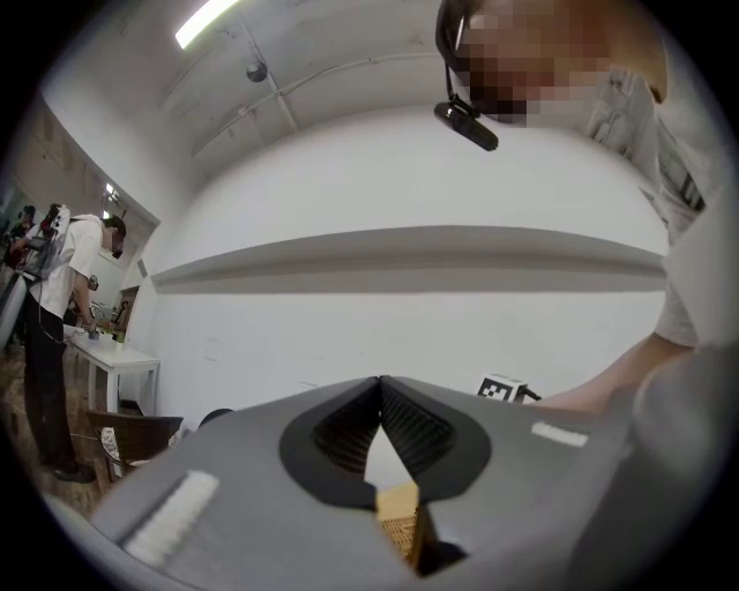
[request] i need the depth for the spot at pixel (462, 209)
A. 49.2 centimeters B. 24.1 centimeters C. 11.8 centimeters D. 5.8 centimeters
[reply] A.
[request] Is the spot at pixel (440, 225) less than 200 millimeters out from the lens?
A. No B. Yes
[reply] A.
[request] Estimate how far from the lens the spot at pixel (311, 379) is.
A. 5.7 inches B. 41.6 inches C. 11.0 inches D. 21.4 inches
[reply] D.
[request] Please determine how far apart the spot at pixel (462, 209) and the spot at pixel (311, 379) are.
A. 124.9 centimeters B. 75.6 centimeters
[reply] B.
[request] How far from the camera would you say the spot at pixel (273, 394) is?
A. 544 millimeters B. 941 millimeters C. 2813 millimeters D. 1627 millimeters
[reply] A.
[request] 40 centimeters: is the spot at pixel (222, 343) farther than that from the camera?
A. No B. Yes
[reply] B.
